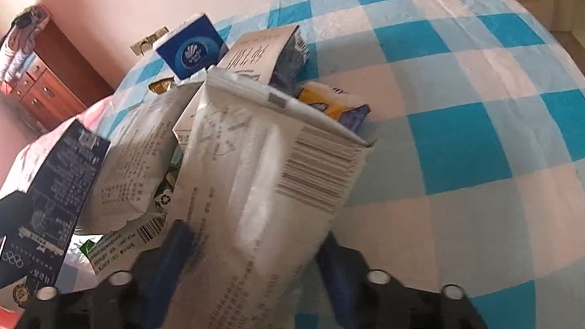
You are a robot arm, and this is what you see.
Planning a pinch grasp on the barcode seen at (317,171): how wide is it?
2.3 centimeters
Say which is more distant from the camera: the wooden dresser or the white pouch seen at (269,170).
the wooden dresser
